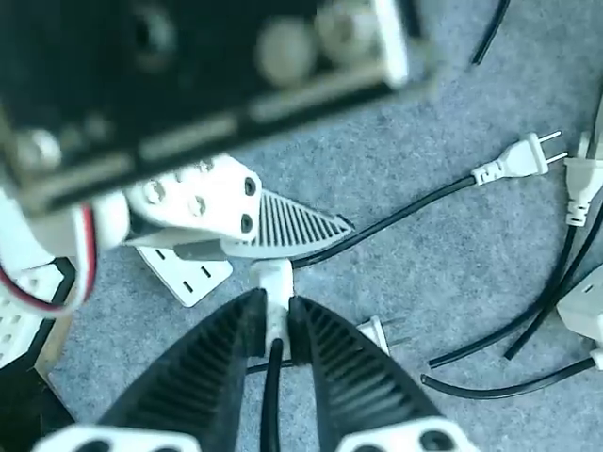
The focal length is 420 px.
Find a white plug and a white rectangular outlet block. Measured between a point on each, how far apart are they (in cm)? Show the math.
White plug: at (585, 171), depth ≈ 23.4 cm
White rectangular outlet block: at (189, 280), depth ≈ 21.7 cm
Difference in the image plane ≈ 22.0 cm
Depth difference = 23.4 - 21.7 = 1.7 cm
Straight-line distance = sqrt(difference in the image plane^2 + depth difference^2) = sqrt(22.0^2 + 1.7^2) = 22.1 cm
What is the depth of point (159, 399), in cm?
8.3
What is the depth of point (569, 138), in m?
0.247
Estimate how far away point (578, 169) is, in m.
0.238
